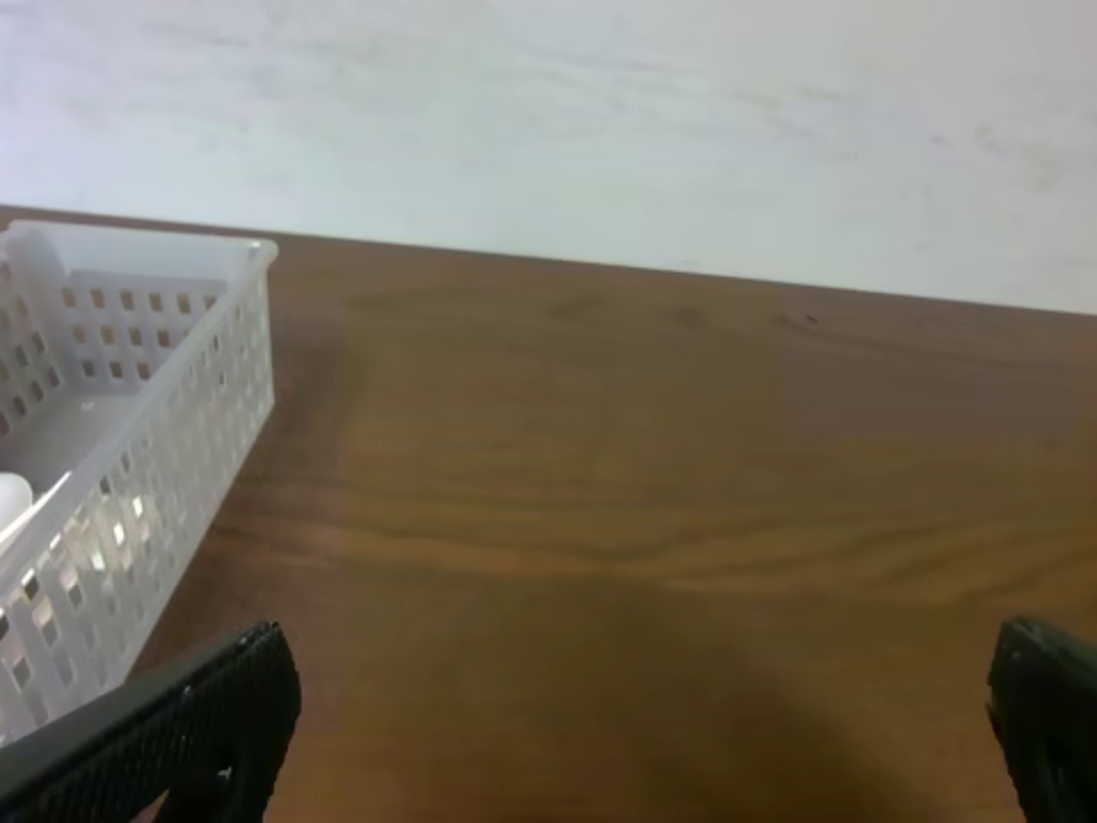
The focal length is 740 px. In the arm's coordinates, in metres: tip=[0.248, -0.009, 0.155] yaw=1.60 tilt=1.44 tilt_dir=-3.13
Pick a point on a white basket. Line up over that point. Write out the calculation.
White basket: at (101, 446)
Going straight down, the gripper lands: below the image
Error right in the image: about -0.159 m
Error up in the image: about 0.126 m
Image right, in the arm's axes = (cos(yaw), sin(yaw)) = (cos(1.60), sin(1.60)) = (-0.029, 1.000)
Image up, in the arm's axes = (-sin(yaw), cos(yaw)) = (-1.000, -0.029)
Move = error right * image right + error up * image up = -0.159 * (-0.029, 1.000) + 0.126 * (-1.000, -0.029) = (-0.121, -0.163) m
Goal = tip + move = (0.248, -0.009) + (-0.121, -0.163) = (0.127, -0.172) m
Distance to move = sqrt((-0.121)^2 + (-0.163)^2) = 0.203 m
Lined up already (within 0.02 m)? 0.203 >= 0.02, so no
